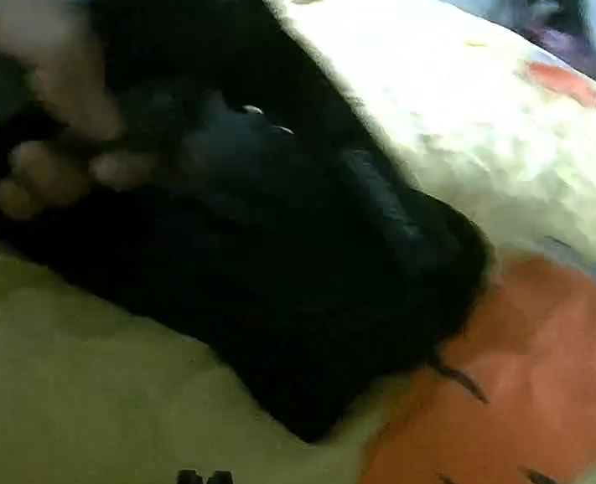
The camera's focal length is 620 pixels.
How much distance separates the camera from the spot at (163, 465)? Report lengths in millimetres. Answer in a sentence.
The estimated depth of the spot at (163, 465) from the camera is 152 millimetres.
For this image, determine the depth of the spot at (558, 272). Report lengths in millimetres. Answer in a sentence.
Looking through the camera, the spot at (558, 272) is about 287 millimetres away.
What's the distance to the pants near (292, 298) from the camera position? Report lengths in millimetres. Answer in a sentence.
The pants near (292, 298) have a depth from the camera of 203 millimetres.
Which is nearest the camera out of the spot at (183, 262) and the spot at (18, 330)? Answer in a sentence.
Comparing the spot at (183, 262) and the spot at (18, 330), the smaller distance from the camera belongs to the spot at (18, 330).
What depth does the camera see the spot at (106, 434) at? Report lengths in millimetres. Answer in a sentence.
The spot at (106, 434) appears at a camera distance of 155 millimetres.
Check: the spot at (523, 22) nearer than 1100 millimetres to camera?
no
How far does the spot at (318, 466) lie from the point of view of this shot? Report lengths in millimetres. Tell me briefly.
The spot at (318, 466) is at a depth of 166 millimetres.
